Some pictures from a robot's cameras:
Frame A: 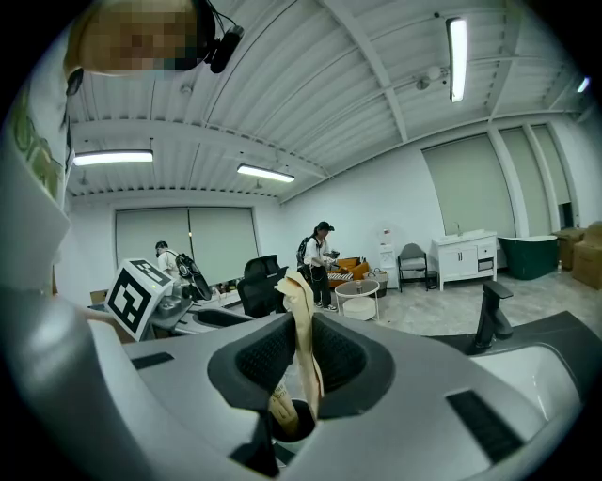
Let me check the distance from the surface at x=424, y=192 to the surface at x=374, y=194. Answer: ~1.06 m
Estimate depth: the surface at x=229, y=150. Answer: ~2.10 m
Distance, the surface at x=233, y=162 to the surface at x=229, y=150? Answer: ~0.38 m
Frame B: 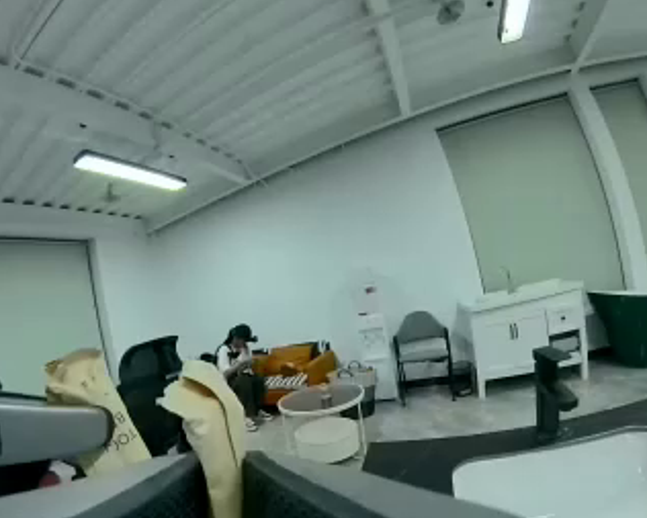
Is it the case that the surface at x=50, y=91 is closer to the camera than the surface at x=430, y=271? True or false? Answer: true
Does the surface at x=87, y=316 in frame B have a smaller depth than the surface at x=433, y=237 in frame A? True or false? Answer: false
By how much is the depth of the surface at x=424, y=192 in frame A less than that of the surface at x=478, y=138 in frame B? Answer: 1.22 m
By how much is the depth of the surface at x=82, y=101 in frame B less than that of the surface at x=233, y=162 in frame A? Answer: 0.68 m
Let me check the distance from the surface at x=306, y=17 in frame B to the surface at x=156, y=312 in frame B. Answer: ~4.18 m
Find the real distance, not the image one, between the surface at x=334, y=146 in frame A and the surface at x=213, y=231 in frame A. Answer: ~3.59 m
